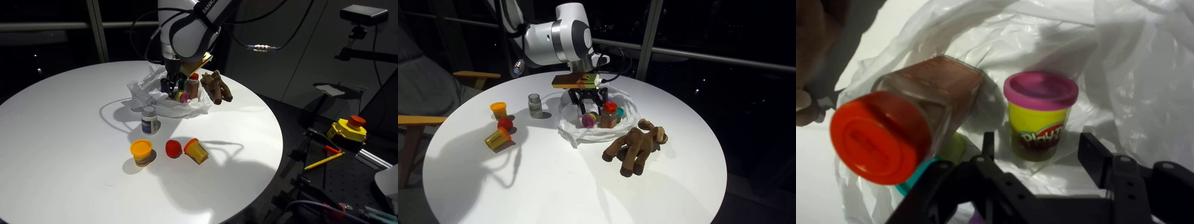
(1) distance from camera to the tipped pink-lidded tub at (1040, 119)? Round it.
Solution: Around 15cm.
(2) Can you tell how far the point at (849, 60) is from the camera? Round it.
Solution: Around 21cm.
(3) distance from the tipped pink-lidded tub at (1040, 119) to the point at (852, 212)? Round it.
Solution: Around 17cm.
